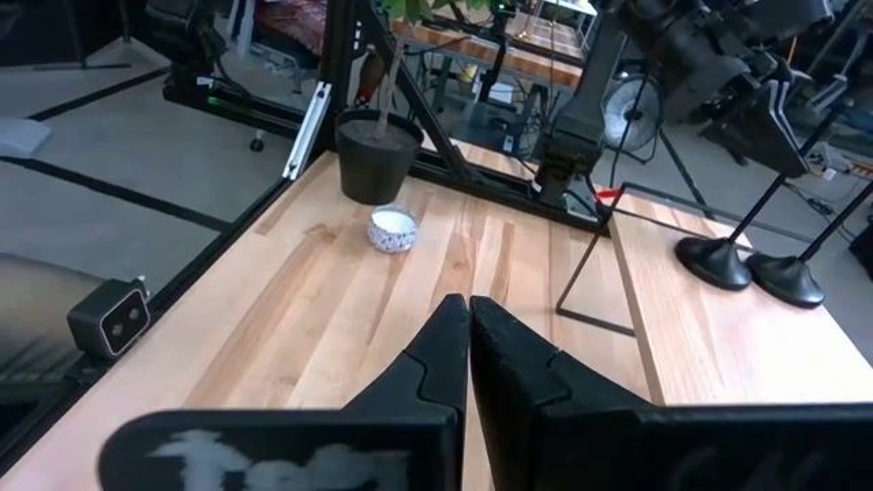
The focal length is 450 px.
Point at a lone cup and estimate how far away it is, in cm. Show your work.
Position in the image: (392, 231)
Edge pixels: (370, 218), (414, 240)
Span in pixels = √((414 - 370)² + (240 - 218)²) = 49 px
True span ≈ 5.9 cm
Distance from the camera = focal length · true span / span in pixels = 450 · 5.9 / 49 = 54.2 cm
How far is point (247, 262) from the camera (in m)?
0.480
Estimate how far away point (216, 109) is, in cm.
71.5
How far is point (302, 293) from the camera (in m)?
0.465
